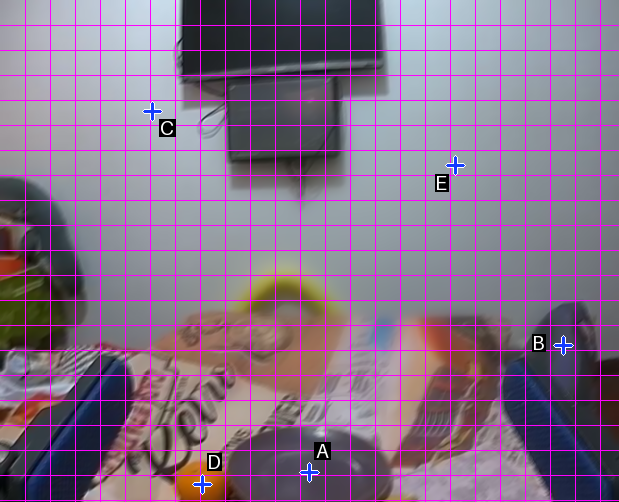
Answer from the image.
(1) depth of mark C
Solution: Roughly 1.6 m
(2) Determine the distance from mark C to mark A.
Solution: Roughly 1.5 m
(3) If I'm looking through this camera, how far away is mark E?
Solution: Roughly 1.5 m
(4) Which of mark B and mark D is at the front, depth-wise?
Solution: Mark D
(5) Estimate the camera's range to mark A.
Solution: Roughly 0.5 m
